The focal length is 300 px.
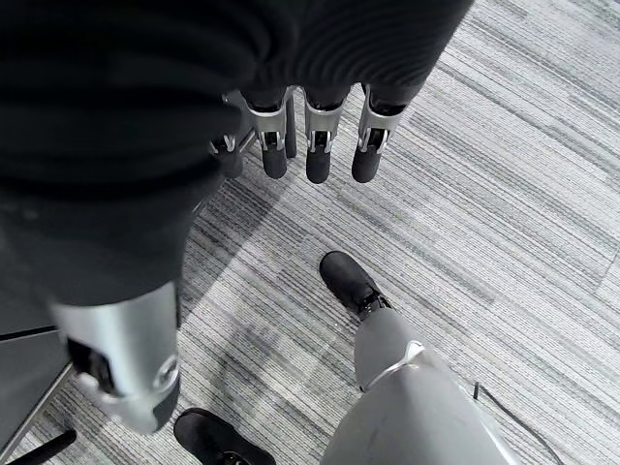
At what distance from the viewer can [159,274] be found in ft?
0.22

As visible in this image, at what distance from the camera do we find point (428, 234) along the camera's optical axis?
0.56 m

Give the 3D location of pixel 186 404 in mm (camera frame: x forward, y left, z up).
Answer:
(542, 192, -277)

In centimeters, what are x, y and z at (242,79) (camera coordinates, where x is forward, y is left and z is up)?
(6.2, 1.1, 3.4)

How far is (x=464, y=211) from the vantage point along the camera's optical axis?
568 mm

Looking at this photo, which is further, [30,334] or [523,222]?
[523,222]

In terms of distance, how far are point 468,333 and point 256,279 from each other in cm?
38.7

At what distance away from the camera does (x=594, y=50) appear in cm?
59.7

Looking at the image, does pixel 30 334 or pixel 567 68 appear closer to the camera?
pixel 30 334

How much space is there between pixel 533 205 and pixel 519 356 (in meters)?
0.27

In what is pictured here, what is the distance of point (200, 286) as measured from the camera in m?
0.57

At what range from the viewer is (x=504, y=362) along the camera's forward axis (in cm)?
52.8

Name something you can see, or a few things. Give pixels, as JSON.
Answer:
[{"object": "floor", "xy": [504, 195]}]

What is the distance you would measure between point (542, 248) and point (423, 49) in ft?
2.10

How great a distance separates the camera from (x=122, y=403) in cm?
8.2

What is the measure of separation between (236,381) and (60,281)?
0.54 m

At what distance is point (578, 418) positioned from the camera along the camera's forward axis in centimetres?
51.1

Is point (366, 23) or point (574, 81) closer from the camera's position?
point (366, 23)
